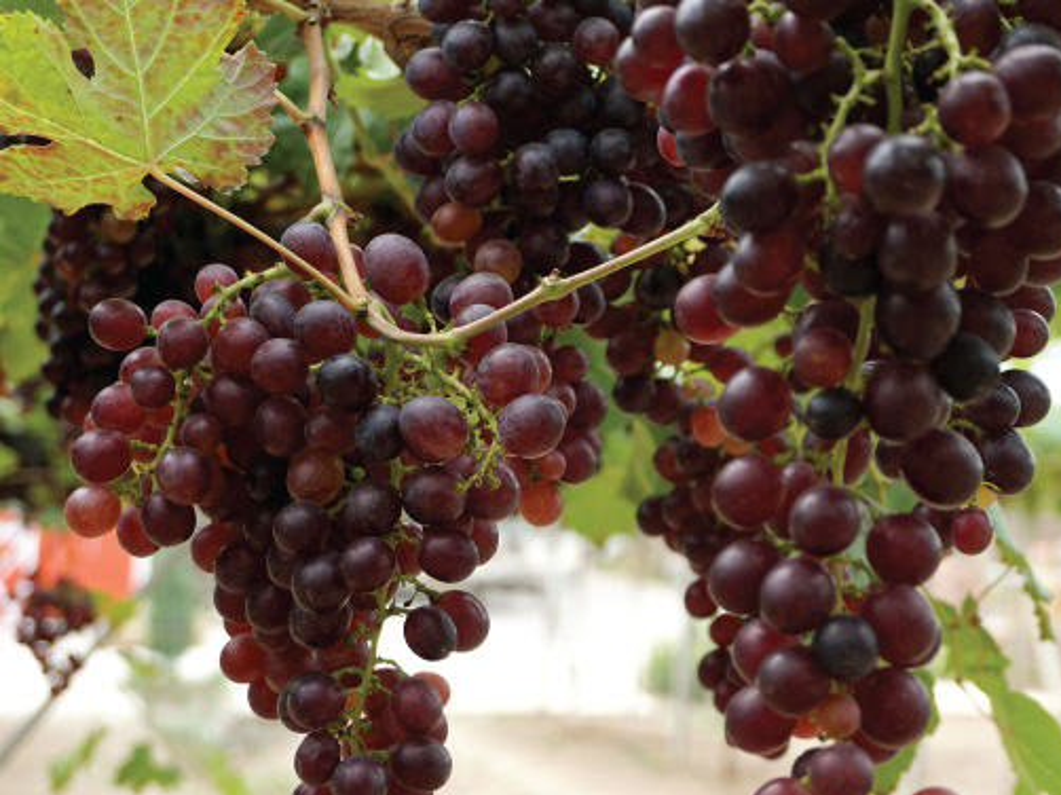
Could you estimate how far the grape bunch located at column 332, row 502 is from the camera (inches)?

Roughly 19.7 in.

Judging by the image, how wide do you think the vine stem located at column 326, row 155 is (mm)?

Approximately 6 mm.

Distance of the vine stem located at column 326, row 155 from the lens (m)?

I'd say 0.528 m.

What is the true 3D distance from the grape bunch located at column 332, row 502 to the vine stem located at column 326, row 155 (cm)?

It's about 10.7 cm.

